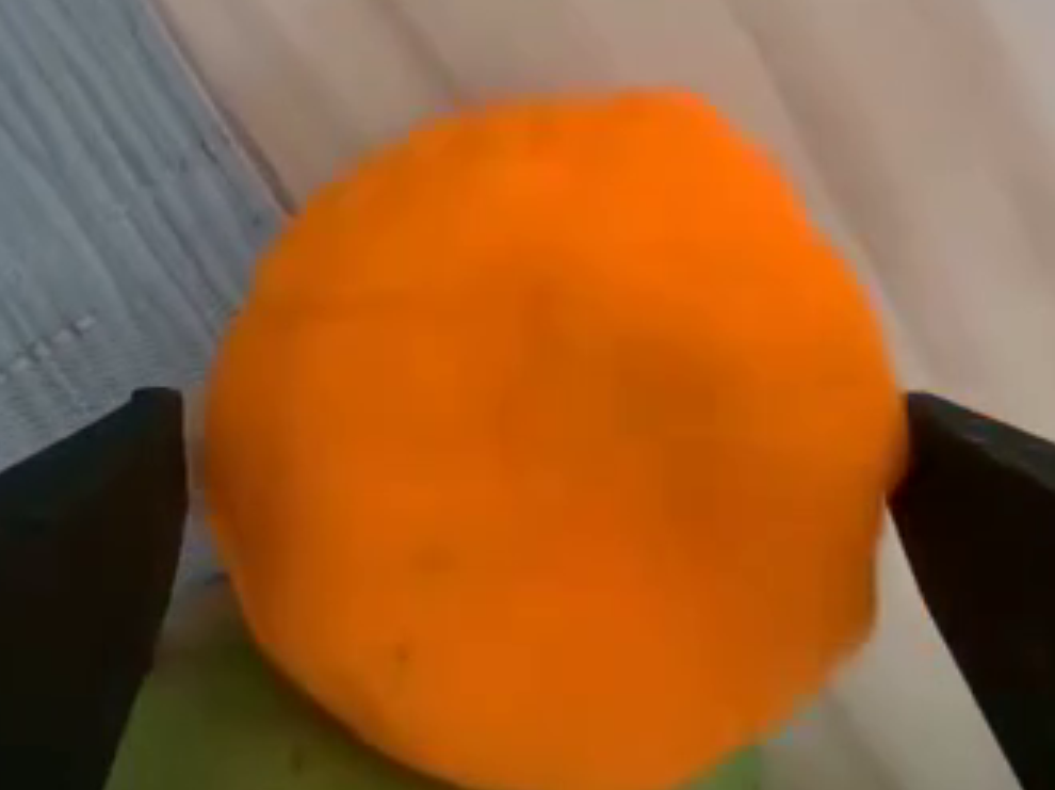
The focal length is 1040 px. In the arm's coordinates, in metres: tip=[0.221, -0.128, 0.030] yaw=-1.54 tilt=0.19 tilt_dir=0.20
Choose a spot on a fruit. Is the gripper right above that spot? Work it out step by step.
Fruit: pixel (557, 401)
Going straight down, the gripper lands at: (553, 430)
Gap right in the image: about -0.001 m
Gap up in the image: about 0.008 m
Image right, in the arm's axes = (cos(yaw), sin(yaw)) = (cos(-1.54), sin(-1.54)) = (0.031, -1.000)
Image up, in the arm's axes = (-sin(yaw), cos(yaw)) = (1.000, 0.031)
Move = gap right * image right + gap up * image up = -0.001 * (0.031, -1.000) + 0.008 * (1.000, 0.031) = (0.008, 0.001) m
New position = tip + move = (0.221, -0.128) + (0.008, 0.001) = (0.229, -0.127) m
Length of the move = sqrt(0.008^2 + 0.001^2) = 0.008 m
Lined up (within 0.02 m)? 0.008 < 0.02, so yes
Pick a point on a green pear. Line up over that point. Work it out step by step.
Green pear: pixel (257, 769)
Going straight down, the gripper lands at: (553, 430)
Gap right in the image: about -0.033 m
Gap up in the image: about -0.041 m
Image right, in the arm's axes = (cos(yaw), sin(yaw)) = (cos(-1.54), sin(-1.54)) = (0.031, -1.000)
Image up, in the arm's axes = (-sin(yaw), cos(yaw)) = (1.000, 0.031)
Move = gap right * image right + gap up * image up = -0.033 * (0.031, -1.000) + (-0.041) * (1.000, 0.031) = (-0.042, 0.032) m
New position = tip + move = (0.221, -0.128) + (-0.042, 0.032) = (0.179, -0.096) m
Length of the move = sqrt((-0.042)^2 + 0.032^2) = 0.053 m
Already lined up (within 0.02 m)? 0.053 >= 0.02, so no
